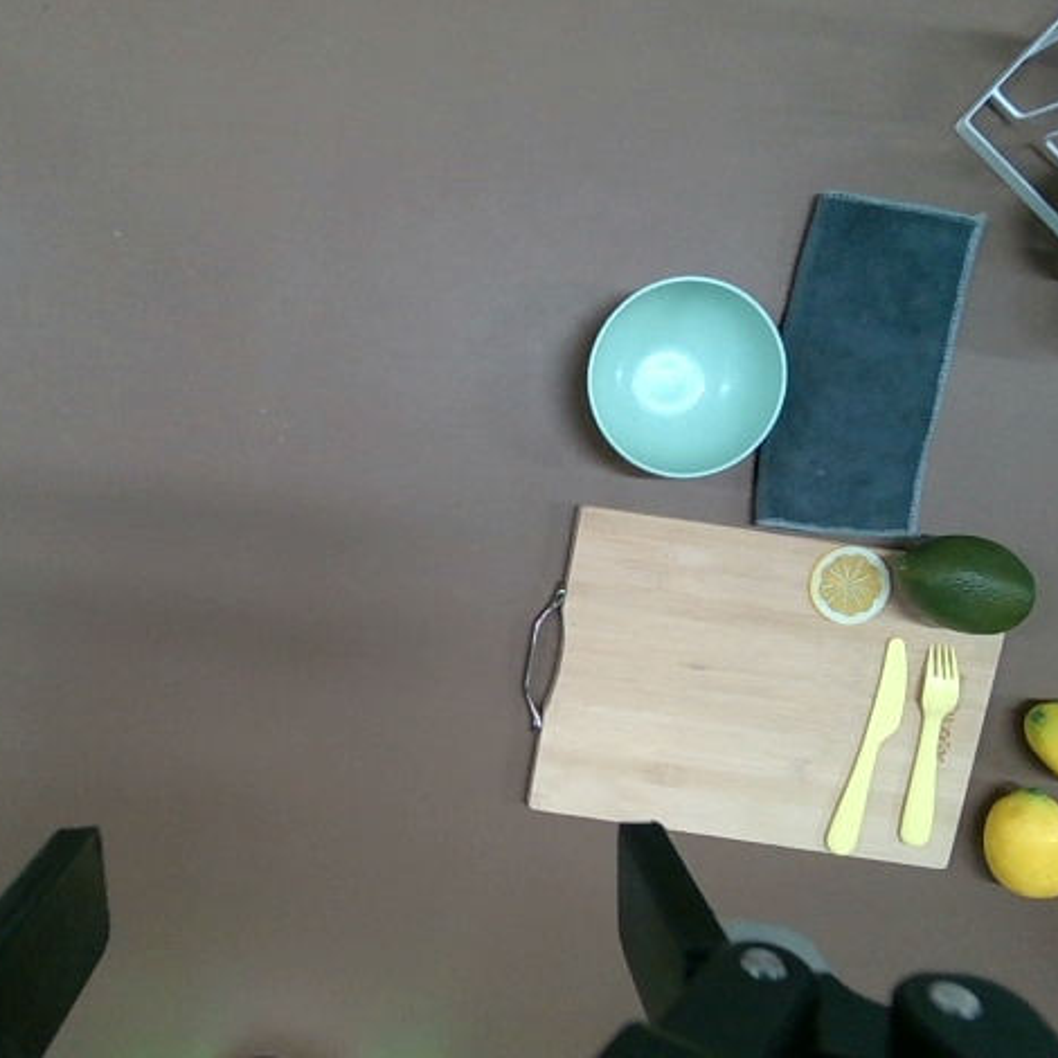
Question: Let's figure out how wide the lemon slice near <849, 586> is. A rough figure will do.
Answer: 2 in

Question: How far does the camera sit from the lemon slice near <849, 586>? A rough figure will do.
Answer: 25 in

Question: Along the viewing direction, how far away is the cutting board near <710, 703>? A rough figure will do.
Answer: 26 in

